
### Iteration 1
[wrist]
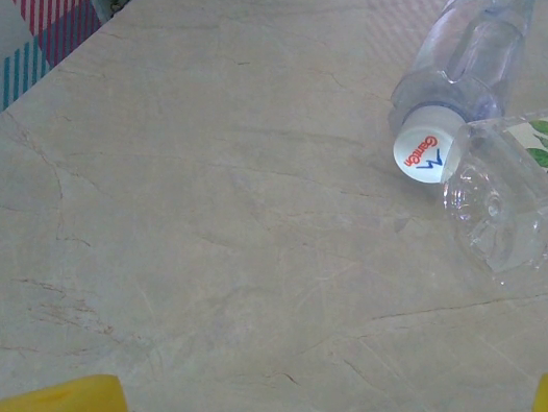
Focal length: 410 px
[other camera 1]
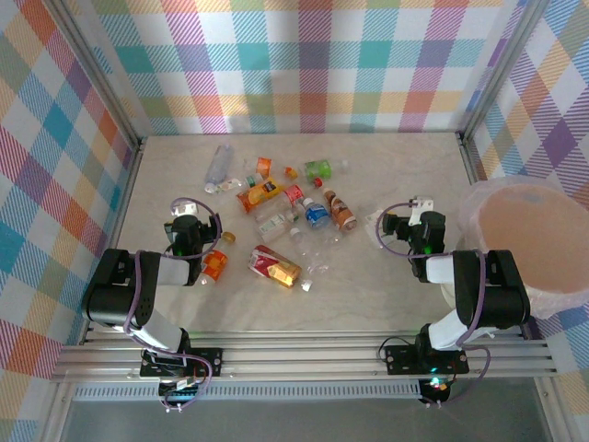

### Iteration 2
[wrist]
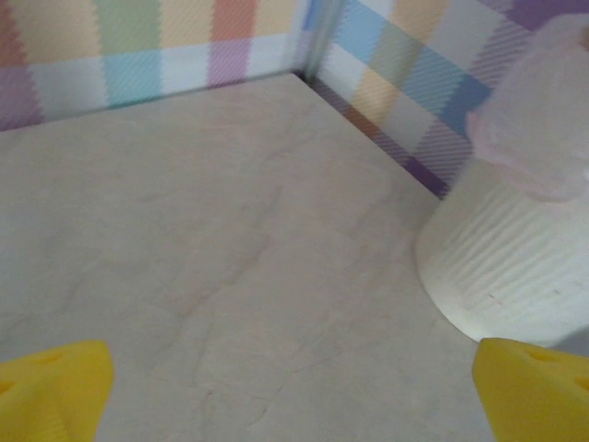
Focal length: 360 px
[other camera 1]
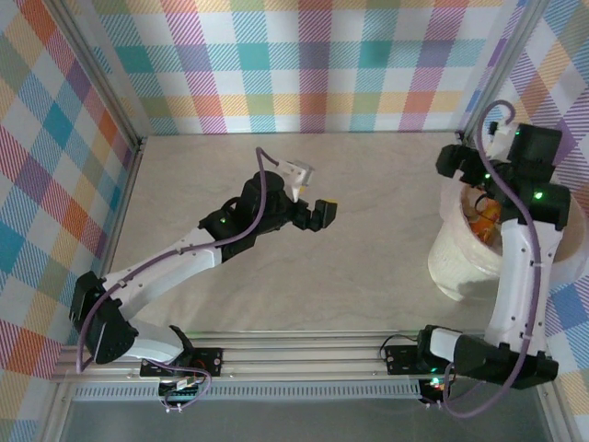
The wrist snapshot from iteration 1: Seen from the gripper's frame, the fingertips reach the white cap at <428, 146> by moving 0.045 m to the right, 0.031 m up and 0.112 m forward.
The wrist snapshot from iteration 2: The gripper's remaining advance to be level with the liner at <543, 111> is 0.228 m.
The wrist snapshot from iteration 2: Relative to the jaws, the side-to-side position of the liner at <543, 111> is 0.204 m to the right.
